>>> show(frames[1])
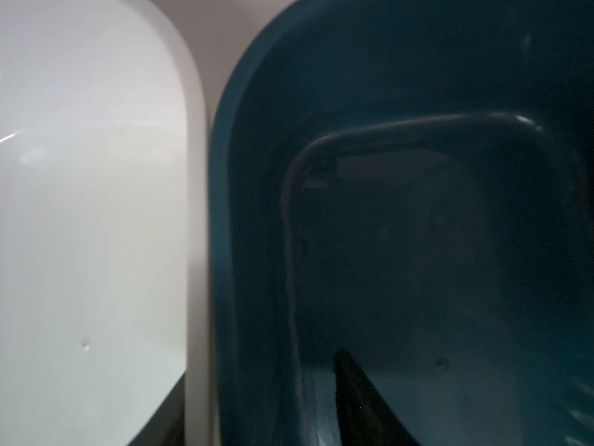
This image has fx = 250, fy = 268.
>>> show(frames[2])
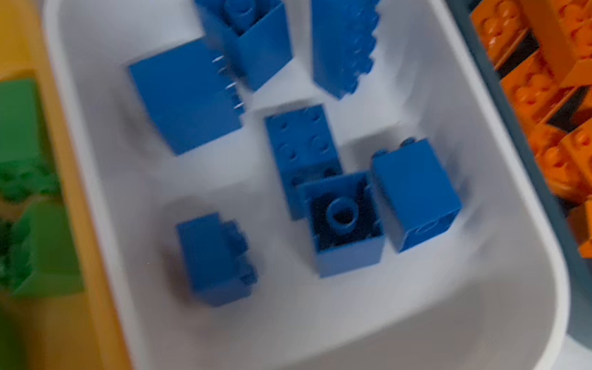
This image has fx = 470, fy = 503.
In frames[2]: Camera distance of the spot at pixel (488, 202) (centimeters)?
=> 21
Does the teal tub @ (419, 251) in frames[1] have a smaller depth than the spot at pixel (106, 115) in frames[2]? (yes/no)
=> Yes.
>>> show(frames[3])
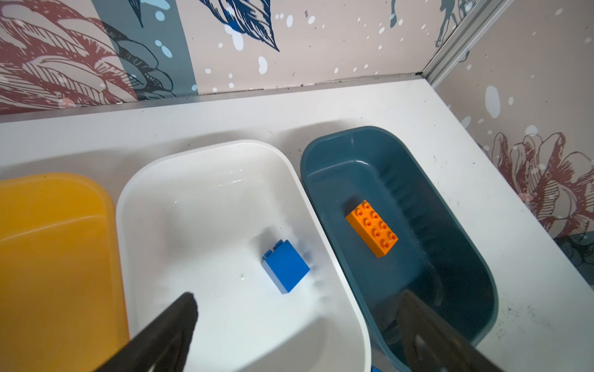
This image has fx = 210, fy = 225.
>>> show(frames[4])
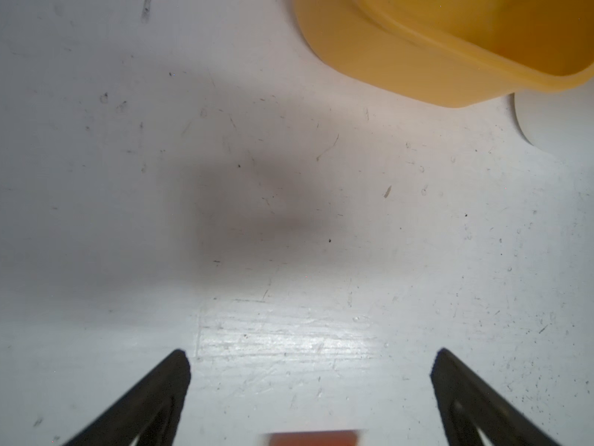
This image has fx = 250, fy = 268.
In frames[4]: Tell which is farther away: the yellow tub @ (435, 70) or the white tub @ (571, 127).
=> white tub
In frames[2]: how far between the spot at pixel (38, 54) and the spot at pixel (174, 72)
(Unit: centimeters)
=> 5
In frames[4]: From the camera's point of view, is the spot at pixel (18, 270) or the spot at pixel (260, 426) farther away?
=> spot at pixel (260, 426)
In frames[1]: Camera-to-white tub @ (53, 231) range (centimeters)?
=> 11
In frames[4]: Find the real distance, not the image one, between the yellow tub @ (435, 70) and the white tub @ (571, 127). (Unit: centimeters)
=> 12
